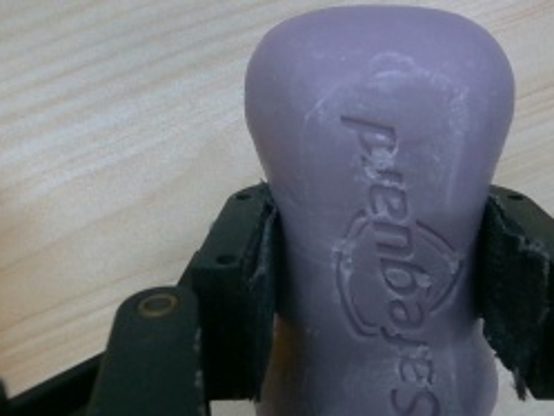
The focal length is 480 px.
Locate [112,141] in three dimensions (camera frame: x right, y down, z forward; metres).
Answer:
(-0.059, -0.024, 0.183)

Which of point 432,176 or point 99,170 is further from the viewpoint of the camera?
point 99,170

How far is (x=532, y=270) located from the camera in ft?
0.233

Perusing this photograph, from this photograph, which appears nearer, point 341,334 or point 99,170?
point 341,334

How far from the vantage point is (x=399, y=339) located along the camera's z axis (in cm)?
7.9

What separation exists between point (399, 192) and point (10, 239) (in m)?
0.152

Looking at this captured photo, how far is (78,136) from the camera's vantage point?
0.598ft

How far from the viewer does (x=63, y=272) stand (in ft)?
0.590

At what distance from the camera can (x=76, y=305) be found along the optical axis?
0.589 ft

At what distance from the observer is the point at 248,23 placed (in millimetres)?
187

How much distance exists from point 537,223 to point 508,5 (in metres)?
0.154

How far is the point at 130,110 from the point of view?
183mm

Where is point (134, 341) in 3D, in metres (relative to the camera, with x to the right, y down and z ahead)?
(-0.018, 0.017, 0.065)

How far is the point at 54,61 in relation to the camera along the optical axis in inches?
7.22

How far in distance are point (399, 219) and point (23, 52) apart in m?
0.164

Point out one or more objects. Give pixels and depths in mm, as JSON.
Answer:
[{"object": "wooden table", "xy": [65, 76], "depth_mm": 183}]

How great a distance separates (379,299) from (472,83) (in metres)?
0.038
